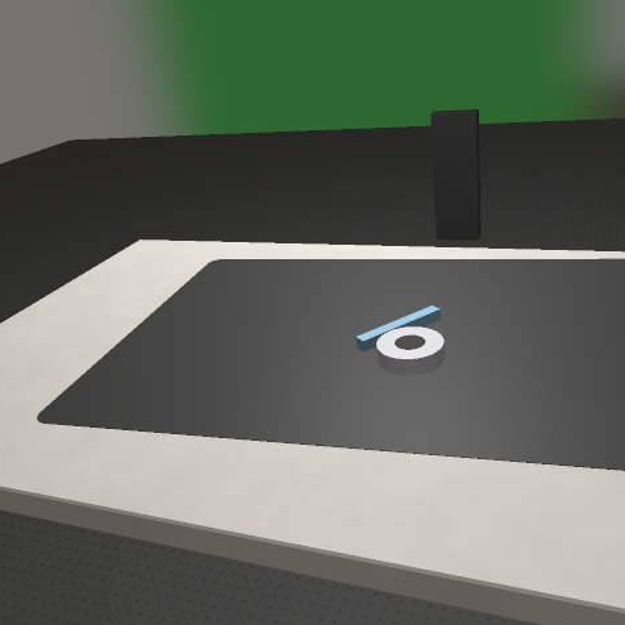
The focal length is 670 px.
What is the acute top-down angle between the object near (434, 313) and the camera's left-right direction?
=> 31 degrees.
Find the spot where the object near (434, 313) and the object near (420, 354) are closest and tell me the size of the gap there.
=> 11mm.
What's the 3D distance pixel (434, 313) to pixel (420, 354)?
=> 109mm.
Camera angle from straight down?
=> 65 degrees.
